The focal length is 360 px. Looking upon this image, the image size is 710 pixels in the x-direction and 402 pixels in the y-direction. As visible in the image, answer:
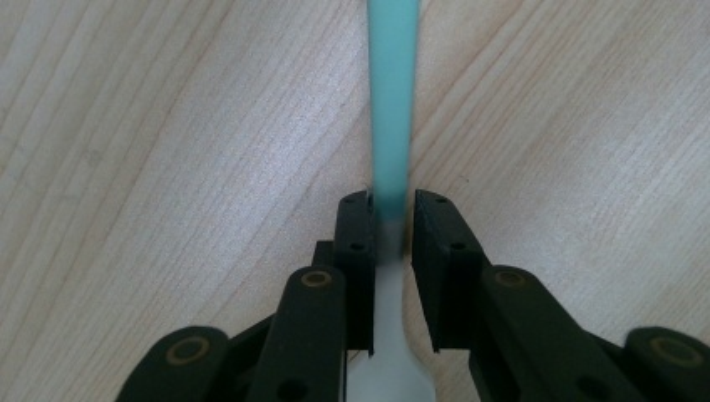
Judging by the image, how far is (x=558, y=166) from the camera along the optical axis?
0.353ft

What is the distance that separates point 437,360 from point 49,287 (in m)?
0.130

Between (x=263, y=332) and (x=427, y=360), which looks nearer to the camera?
(x=263, y=332)

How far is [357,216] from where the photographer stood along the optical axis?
0.084m

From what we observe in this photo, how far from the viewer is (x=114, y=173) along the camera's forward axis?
0.114 meters

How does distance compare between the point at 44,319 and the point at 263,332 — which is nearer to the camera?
the point at 263,332

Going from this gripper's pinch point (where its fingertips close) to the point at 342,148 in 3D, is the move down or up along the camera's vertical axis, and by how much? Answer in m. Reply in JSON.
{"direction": "up", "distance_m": 0.023}

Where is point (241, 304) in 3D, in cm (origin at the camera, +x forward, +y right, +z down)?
(11.9, -3.7, 3.4)

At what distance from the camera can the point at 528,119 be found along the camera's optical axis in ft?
0.348

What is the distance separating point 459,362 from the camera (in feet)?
0.390

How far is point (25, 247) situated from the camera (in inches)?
4.69

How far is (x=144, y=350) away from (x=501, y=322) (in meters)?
0.119

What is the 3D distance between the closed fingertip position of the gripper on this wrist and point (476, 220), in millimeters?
28

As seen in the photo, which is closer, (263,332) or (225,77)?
(263,332)

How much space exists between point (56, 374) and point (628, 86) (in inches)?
8.12

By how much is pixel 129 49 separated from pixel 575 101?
13.2 cm

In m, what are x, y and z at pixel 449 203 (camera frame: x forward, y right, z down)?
(0.088, 0.023, 0.001)

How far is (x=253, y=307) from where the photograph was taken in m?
0.119

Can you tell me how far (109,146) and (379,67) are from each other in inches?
3.42

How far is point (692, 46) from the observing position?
0.331 feet

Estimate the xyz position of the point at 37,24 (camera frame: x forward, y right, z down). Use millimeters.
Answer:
(108, -95, -53)

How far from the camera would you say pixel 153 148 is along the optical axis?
11.2 cm

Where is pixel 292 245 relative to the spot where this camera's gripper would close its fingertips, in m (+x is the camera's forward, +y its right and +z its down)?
(0.001, -0.029, 0.006)

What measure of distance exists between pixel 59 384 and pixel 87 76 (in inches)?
4.16

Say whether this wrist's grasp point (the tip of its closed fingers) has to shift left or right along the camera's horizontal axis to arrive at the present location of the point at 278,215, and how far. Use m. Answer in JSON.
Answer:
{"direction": "left", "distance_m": 0.033}
